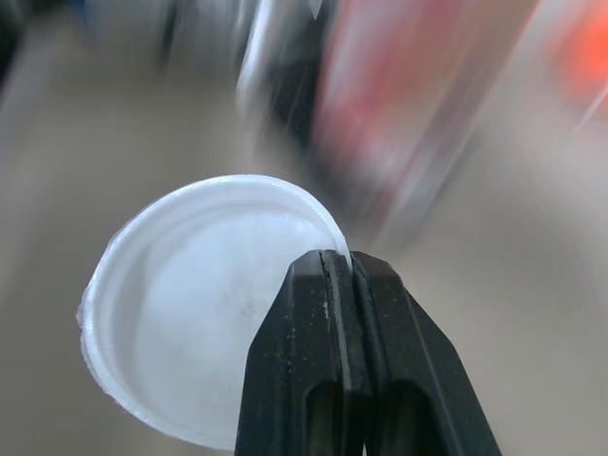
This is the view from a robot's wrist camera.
**Camera-to-point at x=210, y=399 range?**
92 mm from the camera.

**Camera-to-point at x=14, y=97 range?**
283 mm from the camera.

**Camera-to-point at x=222, y=305 range?**
101 mm from the camera.

**Camera-to-point at x=408, y=328 range?**
63 mm from the camera.

**Camera-to-point at x=307, y=233 range?**
105 mm from the camera.

**Camera-to-point at x=429, y=346 range?**
61 mm from the camera.

**Let me know the depth of the point at x=212, y=278.**
Close to 102 mm.

